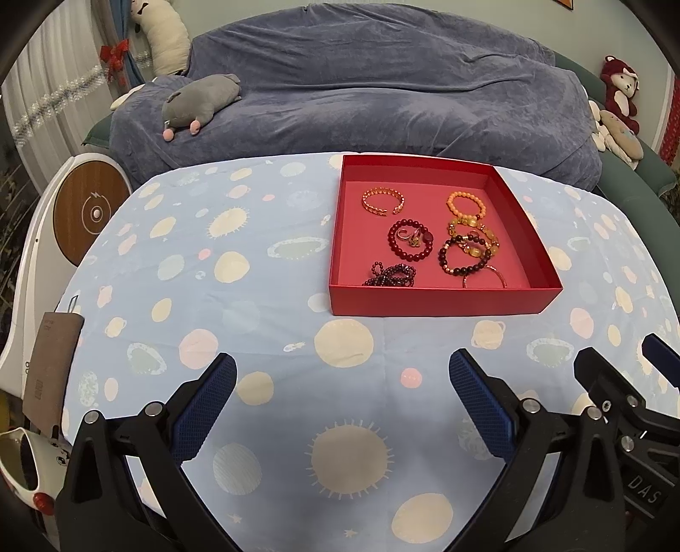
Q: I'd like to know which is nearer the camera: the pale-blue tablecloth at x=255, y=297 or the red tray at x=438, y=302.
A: Of the pale-blue tablecloth at x=255, y=297 and the red tray at x=438, y=302, the shallower in depth is the red tray.
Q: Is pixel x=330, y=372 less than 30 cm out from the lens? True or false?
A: true
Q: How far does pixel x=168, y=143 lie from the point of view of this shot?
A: The range from the camera to pixel x=168, y=143 is 79.3 cm.
